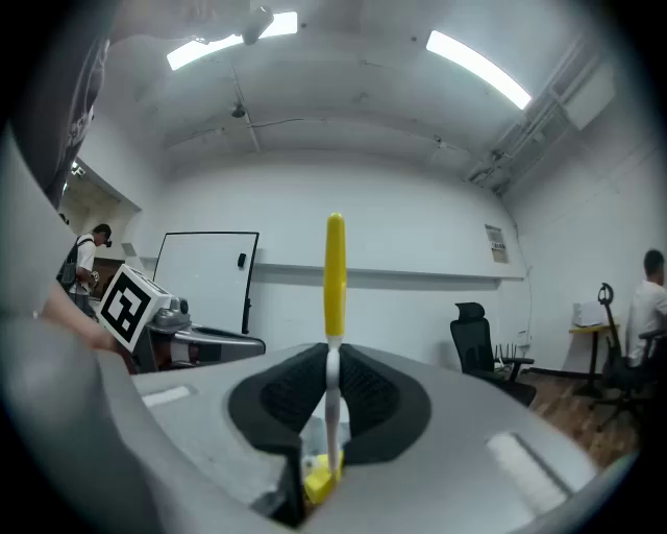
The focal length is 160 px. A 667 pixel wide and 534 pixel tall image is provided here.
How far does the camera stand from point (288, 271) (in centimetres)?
159.7

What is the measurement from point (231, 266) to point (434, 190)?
103.68 inches

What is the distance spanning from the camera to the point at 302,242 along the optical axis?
1.526 metres

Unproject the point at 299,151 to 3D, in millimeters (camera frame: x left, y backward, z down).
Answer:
(473, -1903, -1597)

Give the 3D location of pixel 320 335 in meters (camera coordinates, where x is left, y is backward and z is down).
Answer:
(0.125, -1.446, 0.668)

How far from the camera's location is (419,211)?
174.8cm

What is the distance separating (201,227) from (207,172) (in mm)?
990

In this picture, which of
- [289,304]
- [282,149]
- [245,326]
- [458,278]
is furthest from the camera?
[282,149]

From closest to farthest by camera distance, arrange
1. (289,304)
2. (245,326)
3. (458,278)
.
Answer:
(245,326)
(289,304)
(458,278)

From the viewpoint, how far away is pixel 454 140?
154.1 cm

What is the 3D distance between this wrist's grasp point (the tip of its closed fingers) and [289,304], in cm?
150.5

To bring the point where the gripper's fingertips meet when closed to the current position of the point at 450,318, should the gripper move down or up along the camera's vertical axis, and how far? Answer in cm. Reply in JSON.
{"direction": "down", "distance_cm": 56.5}

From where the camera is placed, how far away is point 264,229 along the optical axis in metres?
1.539

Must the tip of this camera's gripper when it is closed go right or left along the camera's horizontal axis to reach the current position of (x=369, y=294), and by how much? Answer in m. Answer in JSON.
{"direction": "right", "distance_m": 0.377}

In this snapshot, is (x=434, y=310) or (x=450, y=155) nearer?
(x=434, y=310)

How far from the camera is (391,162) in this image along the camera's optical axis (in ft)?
6.448

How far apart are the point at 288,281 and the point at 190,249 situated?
1079 mm

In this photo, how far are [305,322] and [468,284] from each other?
206.6 cm

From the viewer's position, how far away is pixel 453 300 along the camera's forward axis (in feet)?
5.304

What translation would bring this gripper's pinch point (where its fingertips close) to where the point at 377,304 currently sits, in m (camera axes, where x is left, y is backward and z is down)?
(-0.461, -1.457, 0.338)

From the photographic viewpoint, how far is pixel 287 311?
4.886ft

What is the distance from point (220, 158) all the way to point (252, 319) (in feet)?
7.925

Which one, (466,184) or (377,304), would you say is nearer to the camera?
(377,304)

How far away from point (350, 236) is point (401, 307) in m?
0.919

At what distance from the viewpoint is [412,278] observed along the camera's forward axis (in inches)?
65.43

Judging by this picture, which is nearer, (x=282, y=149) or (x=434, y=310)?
(x=434, y=310)

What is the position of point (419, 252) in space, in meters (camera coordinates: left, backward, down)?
(-0.931, -1.585, -0.142)
